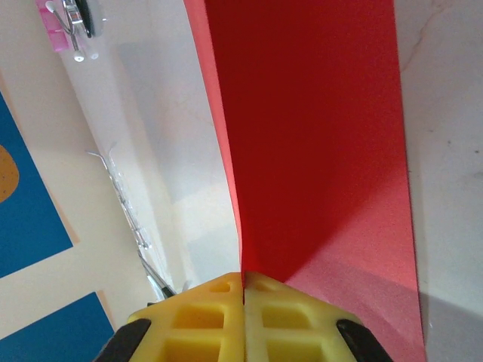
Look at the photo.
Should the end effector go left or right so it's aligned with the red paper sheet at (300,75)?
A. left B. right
B
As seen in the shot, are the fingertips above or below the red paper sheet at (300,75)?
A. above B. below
B
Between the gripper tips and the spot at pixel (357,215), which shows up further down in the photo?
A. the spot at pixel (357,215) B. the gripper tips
B
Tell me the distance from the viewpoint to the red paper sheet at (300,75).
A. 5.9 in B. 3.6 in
B
